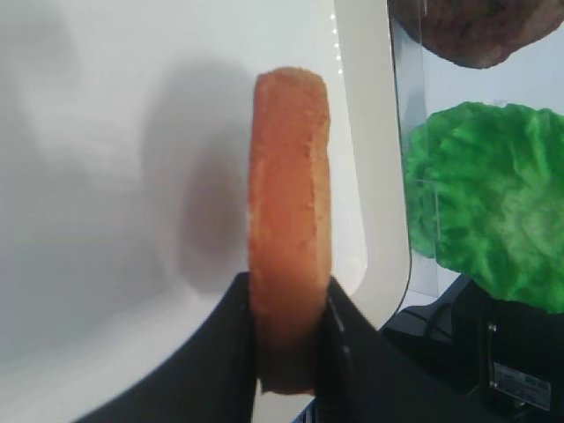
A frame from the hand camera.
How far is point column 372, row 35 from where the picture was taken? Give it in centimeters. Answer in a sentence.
Point column 372, row 35 appears at a camera distance of 20.8 centimeters.
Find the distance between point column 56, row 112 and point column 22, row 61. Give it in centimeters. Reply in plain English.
Straight-line distance, point column 56, row 112 to point column 22, row 61: 1.6 centimeters.
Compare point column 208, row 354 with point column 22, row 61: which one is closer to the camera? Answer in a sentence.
The nearer to the camera, of point column 208, row 354 and point column 22, row 61, is point column 208, row 354.
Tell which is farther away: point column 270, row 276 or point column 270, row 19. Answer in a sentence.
Of point column 270, row 276 and point column 270, row 19, the one with the larger depth is point column 270, row 19.
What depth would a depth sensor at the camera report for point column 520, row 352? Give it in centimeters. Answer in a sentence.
Relative to the camera, point column 520, row 352 sits at a depth of 40.4 centimeters.
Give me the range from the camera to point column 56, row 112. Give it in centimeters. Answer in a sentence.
The distance from the camera to point column 56, row 112 comes out to 13.2 centimeters.
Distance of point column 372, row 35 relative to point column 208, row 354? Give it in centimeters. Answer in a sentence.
Going straight from point column 208, row 354 to point column 372, row 35 covers 17.6 centimeters.
